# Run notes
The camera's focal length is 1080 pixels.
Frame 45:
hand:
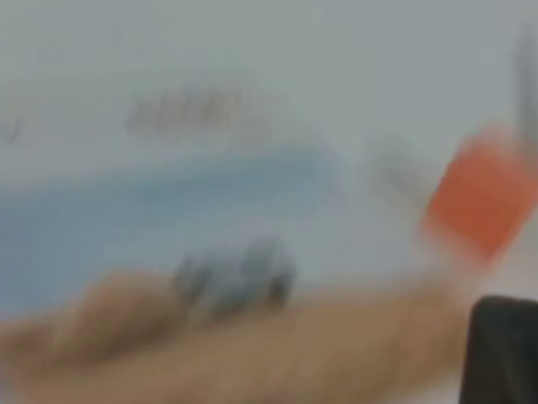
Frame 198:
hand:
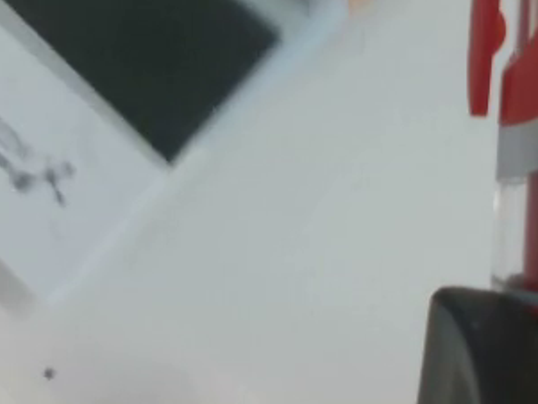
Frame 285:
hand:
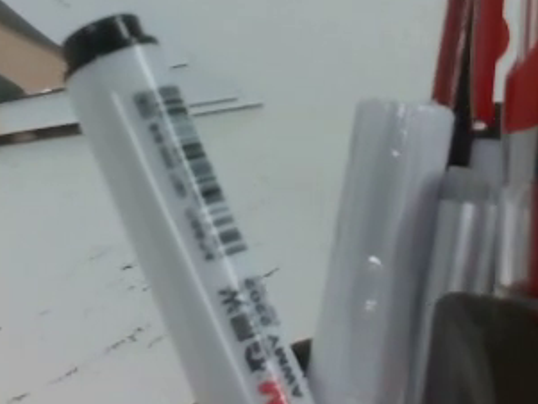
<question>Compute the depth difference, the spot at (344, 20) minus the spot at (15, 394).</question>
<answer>28.5 cm</answer>
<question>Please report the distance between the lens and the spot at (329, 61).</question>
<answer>55.2 cm</answer>
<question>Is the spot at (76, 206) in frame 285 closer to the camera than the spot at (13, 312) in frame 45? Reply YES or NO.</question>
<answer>NO</answer>
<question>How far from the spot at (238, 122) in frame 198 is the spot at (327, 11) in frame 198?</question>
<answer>4.4 cm</answer>
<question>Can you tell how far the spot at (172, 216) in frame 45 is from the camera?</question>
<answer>44.6 cm</answer>
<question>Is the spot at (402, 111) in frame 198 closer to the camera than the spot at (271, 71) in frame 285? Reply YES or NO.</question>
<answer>YES</answer>
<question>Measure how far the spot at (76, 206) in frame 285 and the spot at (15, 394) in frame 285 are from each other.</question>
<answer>10.7 cm</answer>
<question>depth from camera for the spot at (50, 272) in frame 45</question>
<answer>38.2 cm</answer>
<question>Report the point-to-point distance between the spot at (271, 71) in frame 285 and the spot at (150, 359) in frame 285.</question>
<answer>22.8 cm</answer>
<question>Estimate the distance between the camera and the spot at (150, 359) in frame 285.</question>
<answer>34.0 cm</answer>
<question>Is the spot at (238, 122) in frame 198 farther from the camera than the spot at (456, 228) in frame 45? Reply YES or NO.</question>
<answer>NO</answer>
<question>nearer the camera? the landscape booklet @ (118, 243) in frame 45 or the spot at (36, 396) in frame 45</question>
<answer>the spot at (36, 396) in frame 45</answer>
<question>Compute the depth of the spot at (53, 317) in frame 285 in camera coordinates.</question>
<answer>35.2 cm</answer>
